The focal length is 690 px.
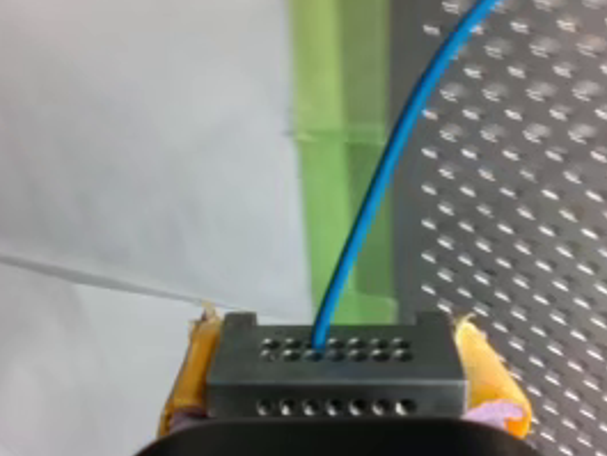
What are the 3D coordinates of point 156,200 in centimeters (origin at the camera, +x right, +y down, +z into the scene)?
(-9.0, -1.7, 42.6)

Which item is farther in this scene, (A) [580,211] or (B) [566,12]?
(A) [580,211]

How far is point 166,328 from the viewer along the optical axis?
469 millimetres

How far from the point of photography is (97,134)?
1.383 ft

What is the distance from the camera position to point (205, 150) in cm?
39.8

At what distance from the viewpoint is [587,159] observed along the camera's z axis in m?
0.325

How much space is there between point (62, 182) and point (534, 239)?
0.292m

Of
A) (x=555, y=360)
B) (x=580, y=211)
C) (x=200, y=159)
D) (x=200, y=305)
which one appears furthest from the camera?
(x=200, y=305)

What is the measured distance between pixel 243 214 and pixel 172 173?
0.162 feet

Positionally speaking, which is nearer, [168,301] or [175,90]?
[175,90]

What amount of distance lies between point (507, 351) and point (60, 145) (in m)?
0.296

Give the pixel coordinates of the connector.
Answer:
(335, 365)

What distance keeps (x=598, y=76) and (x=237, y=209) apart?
0.672 ft

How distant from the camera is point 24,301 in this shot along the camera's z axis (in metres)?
0.510

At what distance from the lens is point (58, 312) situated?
0.502 m

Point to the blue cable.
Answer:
(385, 154)

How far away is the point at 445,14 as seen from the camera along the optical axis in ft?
1.055

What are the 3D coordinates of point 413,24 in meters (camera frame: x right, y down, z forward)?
(0.052, -0.096, 0.328)

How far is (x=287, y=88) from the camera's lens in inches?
14.32
